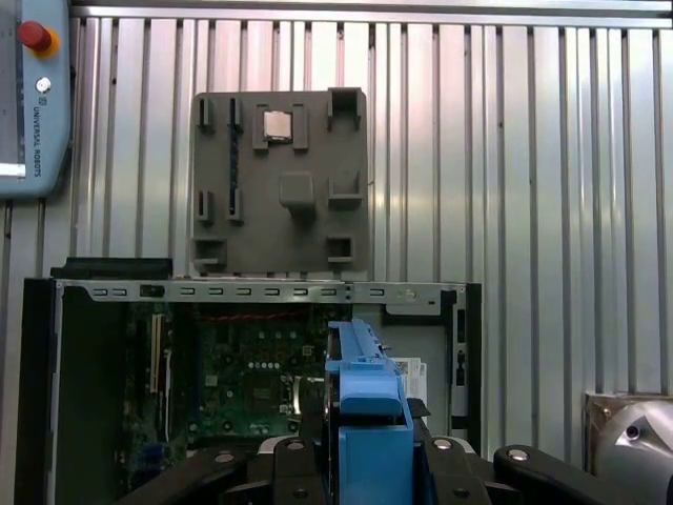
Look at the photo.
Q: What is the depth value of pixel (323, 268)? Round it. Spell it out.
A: Nineteen inches.
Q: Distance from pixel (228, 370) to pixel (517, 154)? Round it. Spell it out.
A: Seventeen inches.
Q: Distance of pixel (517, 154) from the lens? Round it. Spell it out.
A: Twenty inches.
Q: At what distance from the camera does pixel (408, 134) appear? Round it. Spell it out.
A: Twenty inches.
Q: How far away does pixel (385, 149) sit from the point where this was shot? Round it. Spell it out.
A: Twenty inches.
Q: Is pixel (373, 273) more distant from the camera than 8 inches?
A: Yep.
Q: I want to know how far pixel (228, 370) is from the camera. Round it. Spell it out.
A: Nineteen inches.
